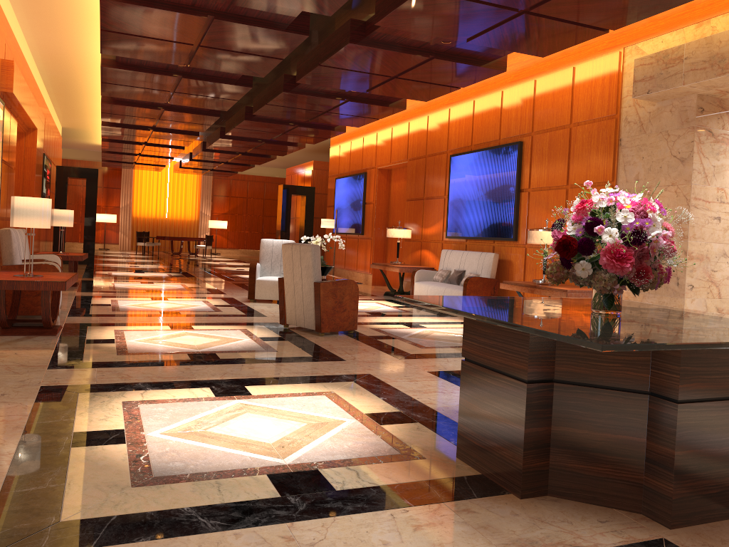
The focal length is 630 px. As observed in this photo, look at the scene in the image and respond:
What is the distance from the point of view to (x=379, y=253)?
1422 centimetres

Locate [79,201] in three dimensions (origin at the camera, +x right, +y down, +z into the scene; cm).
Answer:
(-1210, -200, 2676)

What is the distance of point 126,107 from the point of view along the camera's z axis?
11.8m

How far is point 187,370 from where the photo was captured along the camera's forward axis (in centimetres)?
473

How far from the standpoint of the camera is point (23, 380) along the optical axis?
4.16 m

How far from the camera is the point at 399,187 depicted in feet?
45.3

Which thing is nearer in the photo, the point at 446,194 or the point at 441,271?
the point at 441,271

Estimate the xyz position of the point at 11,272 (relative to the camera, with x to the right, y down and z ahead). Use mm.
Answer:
(-3502, 240, 6263)

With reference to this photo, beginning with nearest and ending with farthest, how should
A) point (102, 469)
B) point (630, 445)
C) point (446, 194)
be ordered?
point (630, 445) → point (102, 469) → point (446, 194)

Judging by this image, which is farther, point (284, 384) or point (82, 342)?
point (82, 342)

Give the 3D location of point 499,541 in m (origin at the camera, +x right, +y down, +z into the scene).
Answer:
(0.48, 1.04, 2.24)

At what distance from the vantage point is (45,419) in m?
3.37

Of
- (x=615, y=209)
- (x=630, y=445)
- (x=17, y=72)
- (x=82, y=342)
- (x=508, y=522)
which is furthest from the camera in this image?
(x=17, y=72)

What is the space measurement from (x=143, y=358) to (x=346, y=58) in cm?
457

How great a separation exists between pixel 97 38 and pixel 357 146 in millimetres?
6393

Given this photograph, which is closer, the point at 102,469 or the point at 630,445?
the point at 630,445

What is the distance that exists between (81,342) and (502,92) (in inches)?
276

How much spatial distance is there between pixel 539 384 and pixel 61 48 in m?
11.4

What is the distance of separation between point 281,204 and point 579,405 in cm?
1614

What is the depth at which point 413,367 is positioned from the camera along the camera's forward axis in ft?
17.2

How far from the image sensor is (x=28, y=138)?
37.6ft

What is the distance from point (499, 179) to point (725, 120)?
3.40m

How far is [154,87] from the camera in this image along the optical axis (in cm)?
1003
